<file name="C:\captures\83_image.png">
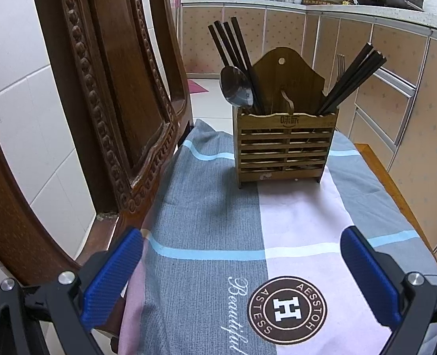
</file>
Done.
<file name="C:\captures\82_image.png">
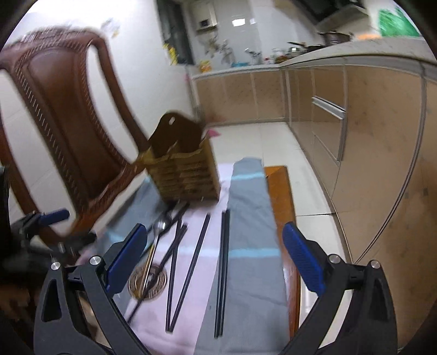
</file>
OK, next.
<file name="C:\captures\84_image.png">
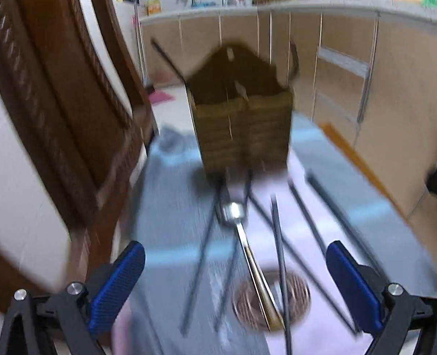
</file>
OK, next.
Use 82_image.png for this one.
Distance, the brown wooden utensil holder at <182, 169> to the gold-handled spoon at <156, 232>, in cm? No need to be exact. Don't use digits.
Fifteen centimetres
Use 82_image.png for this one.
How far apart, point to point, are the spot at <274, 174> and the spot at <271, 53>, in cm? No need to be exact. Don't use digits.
Two hundred eighteen centimetres
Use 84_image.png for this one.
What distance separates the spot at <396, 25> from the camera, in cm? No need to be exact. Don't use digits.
Forty centimetres
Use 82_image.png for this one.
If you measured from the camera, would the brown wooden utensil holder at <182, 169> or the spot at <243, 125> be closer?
The brown wooden utensil holder at <182, 169>
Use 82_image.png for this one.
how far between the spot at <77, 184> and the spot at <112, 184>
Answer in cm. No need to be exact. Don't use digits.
Ten centimetres
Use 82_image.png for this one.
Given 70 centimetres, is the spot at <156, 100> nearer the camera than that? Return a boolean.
False
